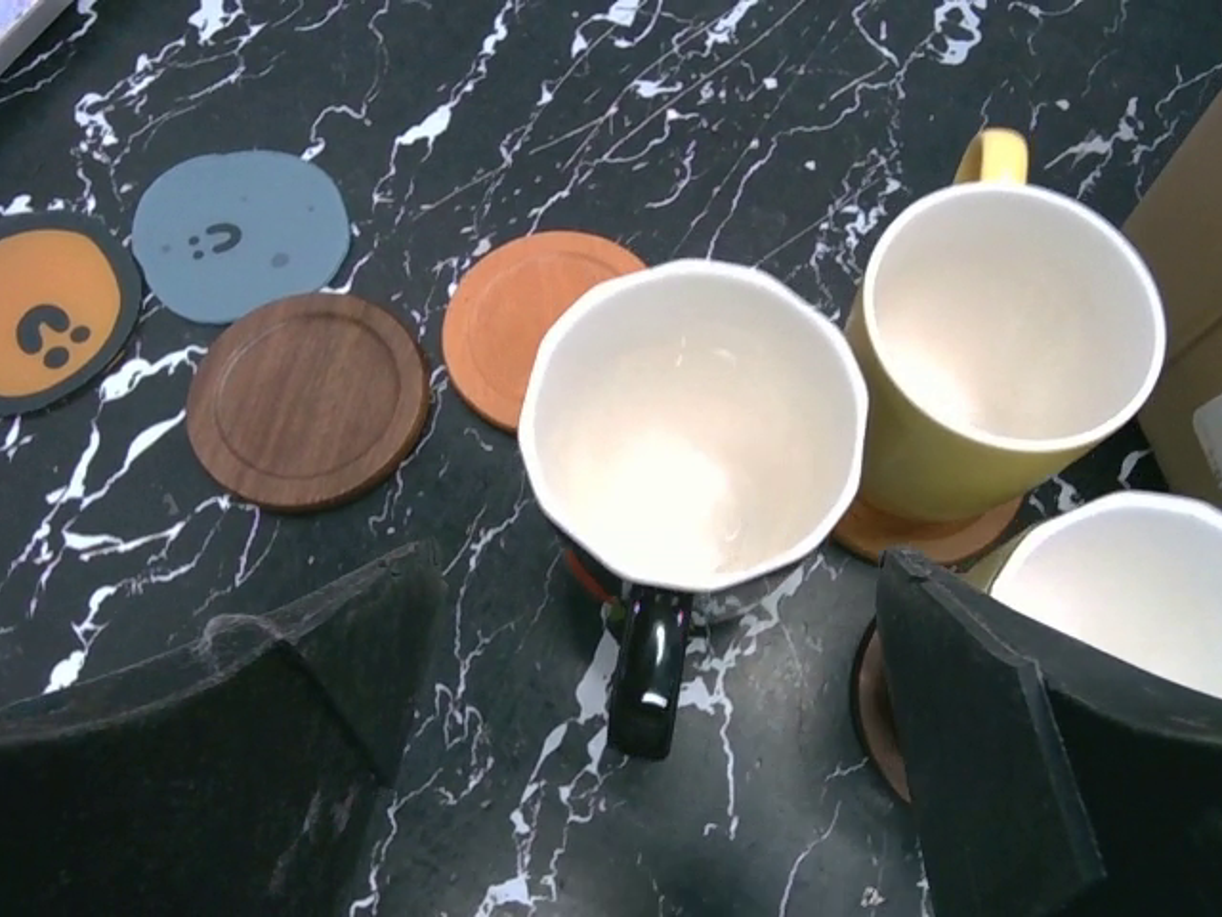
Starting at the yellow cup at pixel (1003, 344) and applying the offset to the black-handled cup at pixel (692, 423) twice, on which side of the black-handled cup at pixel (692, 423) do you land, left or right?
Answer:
Left
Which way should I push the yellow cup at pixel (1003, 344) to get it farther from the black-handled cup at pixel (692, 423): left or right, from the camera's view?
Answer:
Right
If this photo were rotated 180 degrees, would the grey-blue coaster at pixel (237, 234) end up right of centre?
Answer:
Yes
